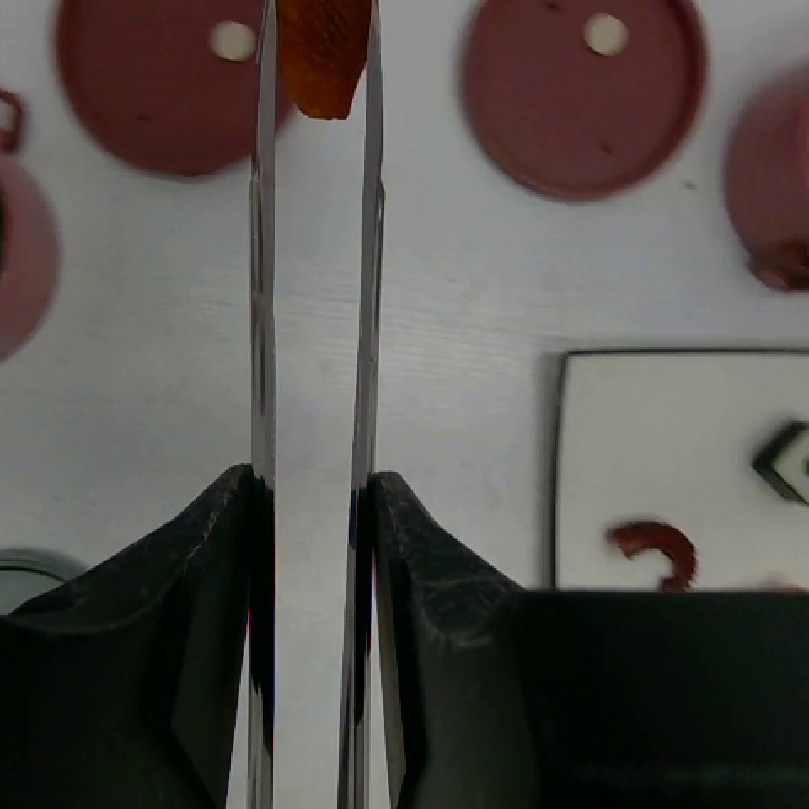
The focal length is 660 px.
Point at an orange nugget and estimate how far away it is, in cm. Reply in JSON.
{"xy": [324, 34], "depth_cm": 16.8}
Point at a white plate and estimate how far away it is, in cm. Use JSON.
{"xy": [661, 428], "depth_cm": 39.9}
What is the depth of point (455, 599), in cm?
7.7
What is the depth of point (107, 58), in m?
0.369
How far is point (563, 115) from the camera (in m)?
0.391
